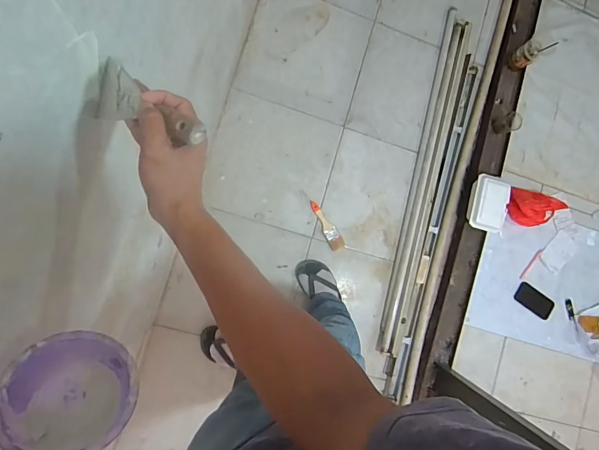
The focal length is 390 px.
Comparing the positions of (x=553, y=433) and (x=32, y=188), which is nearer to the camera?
(x=32, y=188)

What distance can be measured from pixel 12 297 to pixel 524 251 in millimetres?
1495

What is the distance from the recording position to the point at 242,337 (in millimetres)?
382

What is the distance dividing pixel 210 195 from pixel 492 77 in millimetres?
1088

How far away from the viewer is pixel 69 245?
0.525m

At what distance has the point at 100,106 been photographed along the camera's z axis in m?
0.489

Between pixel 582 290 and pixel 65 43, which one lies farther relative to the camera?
pixel 582 290

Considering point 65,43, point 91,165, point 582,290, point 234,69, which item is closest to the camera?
point 65,43

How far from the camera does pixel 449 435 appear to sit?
9.88 inches

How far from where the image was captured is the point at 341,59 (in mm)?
1358

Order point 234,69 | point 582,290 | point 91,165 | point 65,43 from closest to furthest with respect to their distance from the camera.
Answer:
point 65,43, point 91,165, point 234,69, point 582,290

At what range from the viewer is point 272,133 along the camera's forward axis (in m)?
1.340

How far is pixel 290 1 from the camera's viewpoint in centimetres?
134.2

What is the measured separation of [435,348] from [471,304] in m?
0.203

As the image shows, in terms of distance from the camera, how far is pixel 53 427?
1.496ft

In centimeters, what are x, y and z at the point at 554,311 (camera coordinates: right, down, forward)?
(98.5, 33.3, 145.8)

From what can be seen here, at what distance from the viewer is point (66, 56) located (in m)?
0.387

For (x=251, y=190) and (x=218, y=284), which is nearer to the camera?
(x=218, y=284)

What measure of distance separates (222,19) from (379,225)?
2.578ft

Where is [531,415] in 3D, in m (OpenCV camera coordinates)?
(0.861, 0.705, 1.408)

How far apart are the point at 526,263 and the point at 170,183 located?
4.698 ft

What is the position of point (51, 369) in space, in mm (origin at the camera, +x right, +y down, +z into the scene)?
(-285, 167, 477)

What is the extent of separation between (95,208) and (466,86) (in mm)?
1290
